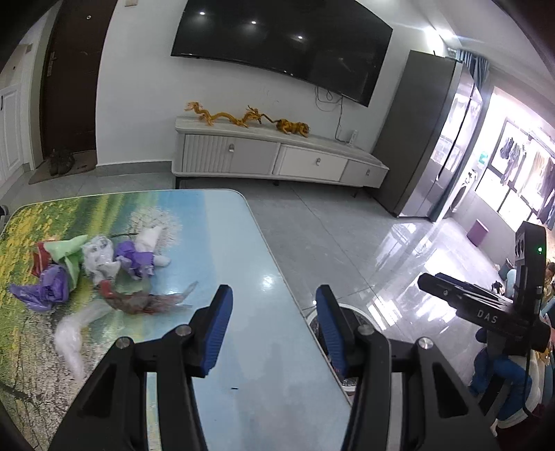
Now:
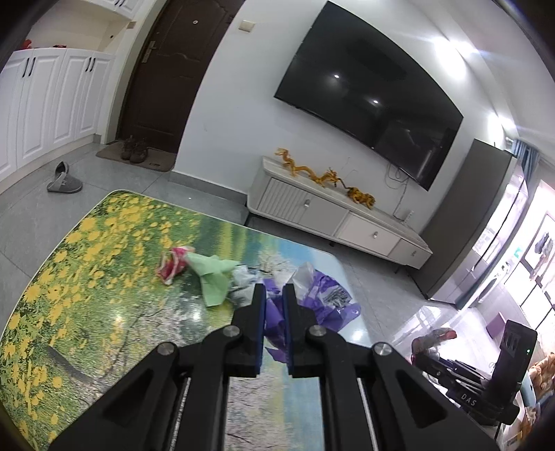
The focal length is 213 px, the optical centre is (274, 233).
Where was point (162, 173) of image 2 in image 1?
[90, 172]
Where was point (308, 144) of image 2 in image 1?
[221, 89]
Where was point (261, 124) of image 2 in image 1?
[166, 86]
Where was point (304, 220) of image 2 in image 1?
[235, 167]
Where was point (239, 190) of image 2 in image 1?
[165, 159]
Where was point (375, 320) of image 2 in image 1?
[340, 250]
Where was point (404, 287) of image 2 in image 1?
[368, 209]
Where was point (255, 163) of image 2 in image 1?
[171, 127]
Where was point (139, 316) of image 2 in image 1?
[26, 320]
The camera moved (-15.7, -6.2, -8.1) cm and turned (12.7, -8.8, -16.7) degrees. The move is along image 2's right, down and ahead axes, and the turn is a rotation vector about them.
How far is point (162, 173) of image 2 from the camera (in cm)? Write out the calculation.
Match in image 1: (90, 172)
Lens distortion: too large to triangulate
Depth by eye ≈ 149.5 cm
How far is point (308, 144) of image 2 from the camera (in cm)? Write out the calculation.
Match in image 1: (221, 89)
Lens distortion: too large to triangulate
Depth by eye ≈ 138.9 cm
